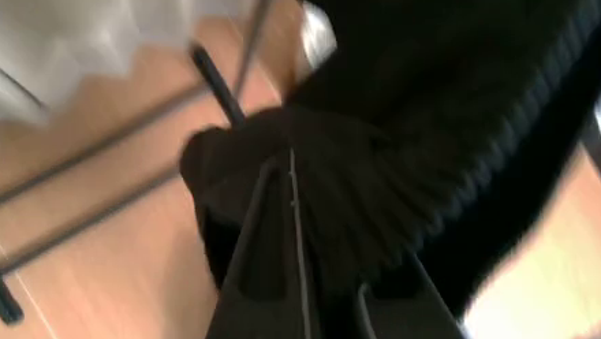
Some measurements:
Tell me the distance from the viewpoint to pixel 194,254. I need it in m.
1.189m.
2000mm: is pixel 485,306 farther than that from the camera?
No.
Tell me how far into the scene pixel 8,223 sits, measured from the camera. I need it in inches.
43.3in.
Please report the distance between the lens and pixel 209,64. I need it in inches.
49.6in.
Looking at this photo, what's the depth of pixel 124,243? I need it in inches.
45.5in.
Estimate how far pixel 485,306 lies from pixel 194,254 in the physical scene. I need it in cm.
85.7cm.
